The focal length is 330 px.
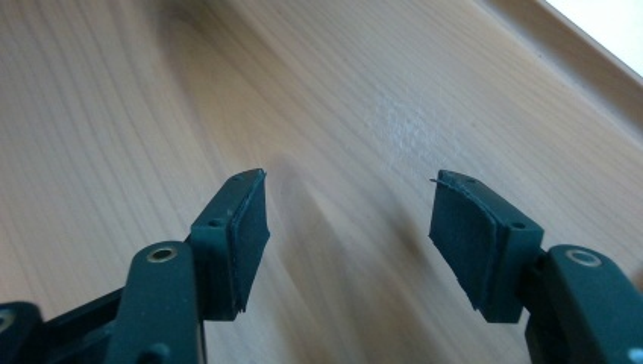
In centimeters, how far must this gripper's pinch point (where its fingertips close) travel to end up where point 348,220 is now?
2.1

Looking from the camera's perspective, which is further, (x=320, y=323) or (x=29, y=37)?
(x=29, y=37)

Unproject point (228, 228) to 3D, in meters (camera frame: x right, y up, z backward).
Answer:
(-0.020, -0.010, -0.071)

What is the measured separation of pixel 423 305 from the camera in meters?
0.124

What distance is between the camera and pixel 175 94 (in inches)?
5.87

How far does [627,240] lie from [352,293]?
0.354ft

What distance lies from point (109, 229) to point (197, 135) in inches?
2.09

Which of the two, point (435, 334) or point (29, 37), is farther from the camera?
point (29, 37)

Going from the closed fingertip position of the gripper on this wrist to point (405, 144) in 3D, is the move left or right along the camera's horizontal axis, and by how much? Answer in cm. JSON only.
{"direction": "right", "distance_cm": 2.7}

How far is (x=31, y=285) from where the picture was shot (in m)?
0.132

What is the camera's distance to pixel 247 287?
8.2 centimetres

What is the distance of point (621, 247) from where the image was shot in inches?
4.95

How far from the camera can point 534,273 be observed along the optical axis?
0.071 meters

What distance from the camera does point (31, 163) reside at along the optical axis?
14.4cm

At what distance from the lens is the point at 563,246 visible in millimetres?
70

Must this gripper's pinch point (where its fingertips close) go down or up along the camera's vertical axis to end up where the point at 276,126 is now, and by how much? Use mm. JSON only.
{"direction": "up", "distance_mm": 33}

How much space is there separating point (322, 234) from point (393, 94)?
0.068 metres

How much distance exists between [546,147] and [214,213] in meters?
0.135

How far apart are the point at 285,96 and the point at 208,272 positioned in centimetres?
9.5

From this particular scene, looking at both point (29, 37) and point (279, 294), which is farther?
point (29, 37)

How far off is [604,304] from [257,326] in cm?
10.6

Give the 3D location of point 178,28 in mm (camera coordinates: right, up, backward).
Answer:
(-68, 75, -157)

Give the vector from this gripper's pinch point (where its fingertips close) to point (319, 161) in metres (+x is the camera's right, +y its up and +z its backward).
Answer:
(-0.009, 0.017, -0.026)

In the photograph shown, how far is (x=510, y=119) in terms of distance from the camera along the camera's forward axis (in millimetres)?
140

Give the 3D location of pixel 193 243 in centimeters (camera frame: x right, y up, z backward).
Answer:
(-2.7, -1.3, -7.0)
